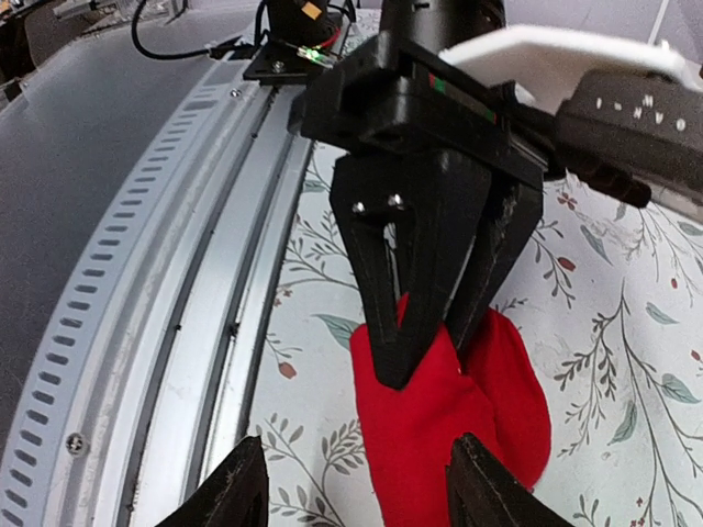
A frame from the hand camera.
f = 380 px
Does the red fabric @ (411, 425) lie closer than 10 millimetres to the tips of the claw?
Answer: no
